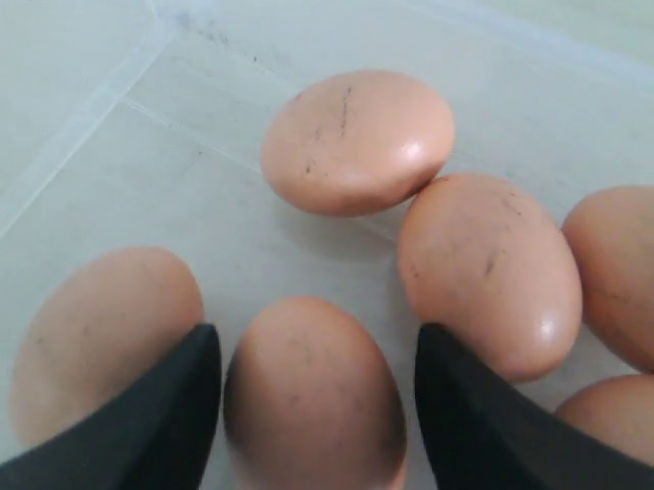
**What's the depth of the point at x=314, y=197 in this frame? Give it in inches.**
Roughly 5.3 in

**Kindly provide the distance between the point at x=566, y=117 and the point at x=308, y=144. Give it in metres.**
Roughly 0.108 m

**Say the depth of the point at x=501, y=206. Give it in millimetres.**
Roughly 119 mm

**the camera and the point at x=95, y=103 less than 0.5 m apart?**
Yes

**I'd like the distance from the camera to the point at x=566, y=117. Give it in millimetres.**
Roughly 187 mm

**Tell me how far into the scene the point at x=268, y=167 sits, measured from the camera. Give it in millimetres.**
Roughly 143 mm

